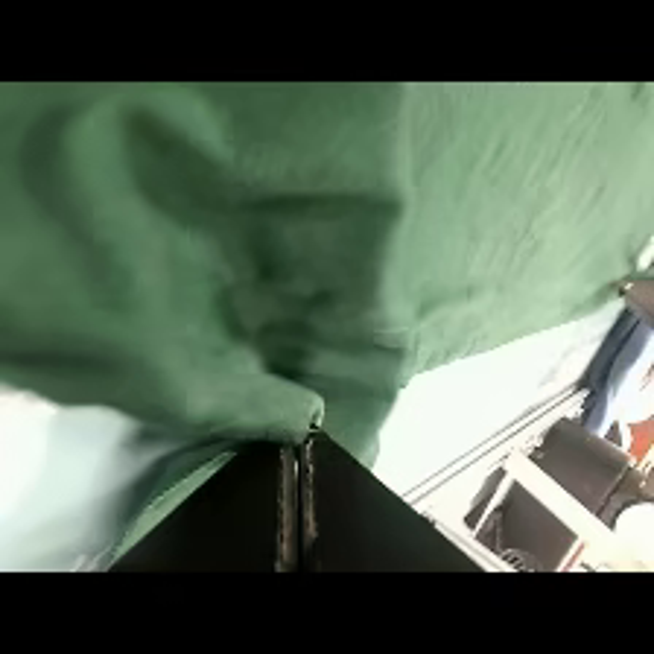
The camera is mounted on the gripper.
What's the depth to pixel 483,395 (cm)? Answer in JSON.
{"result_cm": 43.6}
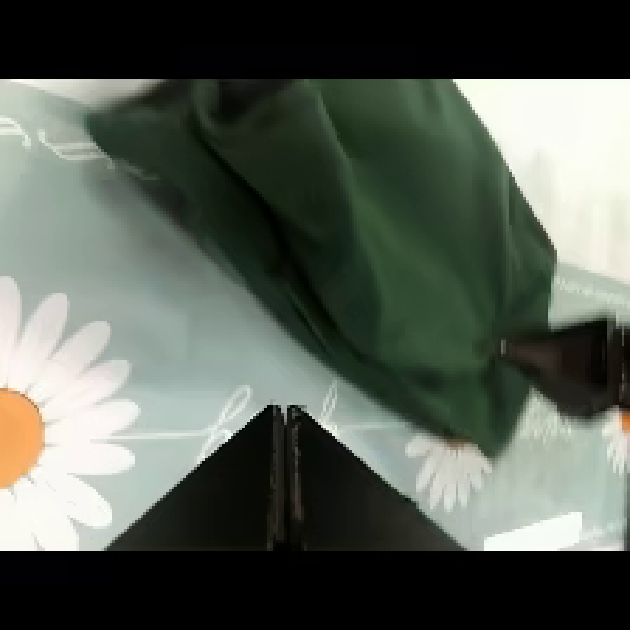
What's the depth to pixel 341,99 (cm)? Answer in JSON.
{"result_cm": 36.2}
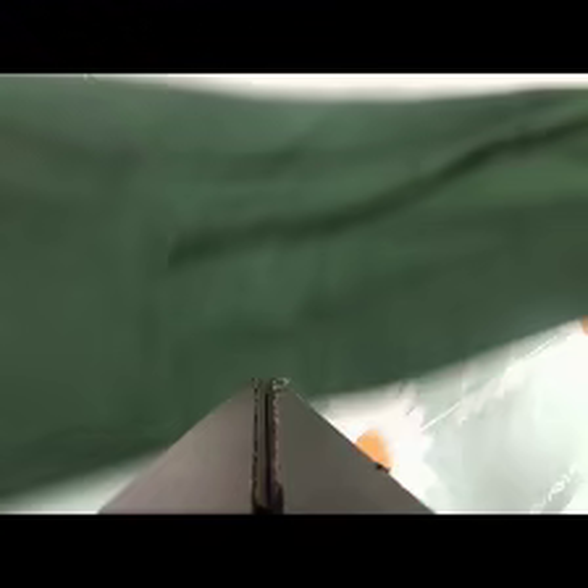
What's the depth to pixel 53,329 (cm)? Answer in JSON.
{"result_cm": 28.0}
